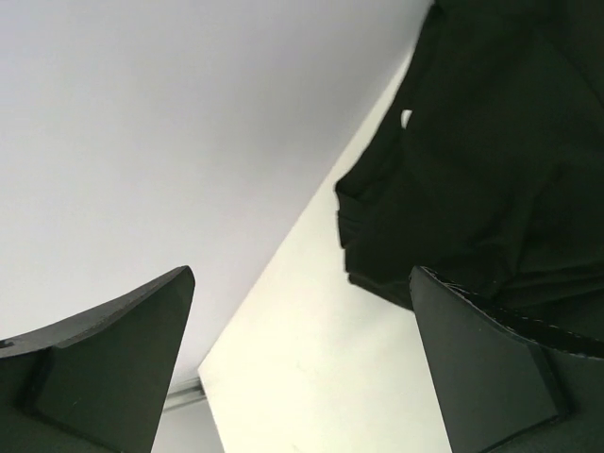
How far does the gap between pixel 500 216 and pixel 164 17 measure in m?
0.22

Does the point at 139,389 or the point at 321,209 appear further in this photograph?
the point at 321,209

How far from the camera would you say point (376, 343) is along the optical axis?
310mm

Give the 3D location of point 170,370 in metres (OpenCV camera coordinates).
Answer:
(-0.046, 0.047, 0.125)

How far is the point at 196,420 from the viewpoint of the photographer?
1.953 feet

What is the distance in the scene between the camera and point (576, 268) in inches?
7.76

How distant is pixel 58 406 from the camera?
6.9cm

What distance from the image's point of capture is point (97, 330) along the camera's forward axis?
0.275 feet

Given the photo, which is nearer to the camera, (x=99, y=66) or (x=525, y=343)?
(x=525, y=343)

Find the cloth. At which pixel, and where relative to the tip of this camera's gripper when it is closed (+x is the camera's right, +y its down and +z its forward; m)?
(472, 170), offset (0.104, -0.055, 0.074)

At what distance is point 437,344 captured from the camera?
0.12 metres

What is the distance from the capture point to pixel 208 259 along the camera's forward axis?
1.230 ft

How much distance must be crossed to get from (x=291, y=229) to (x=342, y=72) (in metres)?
0.17

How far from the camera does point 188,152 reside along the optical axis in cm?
26.7

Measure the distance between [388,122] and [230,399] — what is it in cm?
41.3

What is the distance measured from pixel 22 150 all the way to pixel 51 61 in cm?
5.9

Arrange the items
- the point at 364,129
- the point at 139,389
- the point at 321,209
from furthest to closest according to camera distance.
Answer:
the point at 321,209 → the point at 364,129 → the point at 139,389

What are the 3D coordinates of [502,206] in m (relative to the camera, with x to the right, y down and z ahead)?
(0.116, -0.015, 0.216)
